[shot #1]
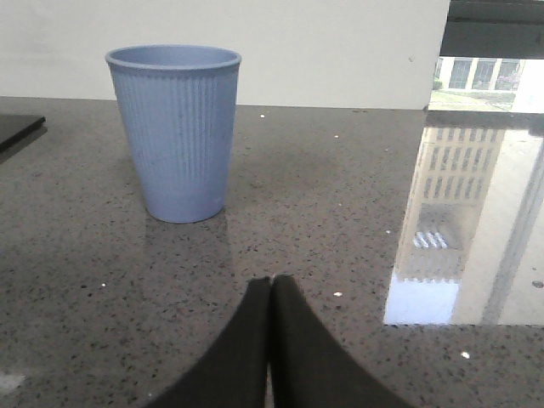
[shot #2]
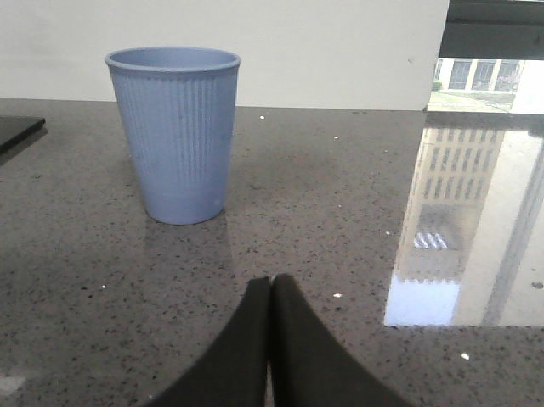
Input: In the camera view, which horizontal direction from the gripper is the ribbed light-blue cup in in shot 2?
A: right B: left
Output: B
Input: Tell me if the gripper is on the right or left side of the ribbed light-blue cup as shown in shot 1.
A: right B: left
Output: A
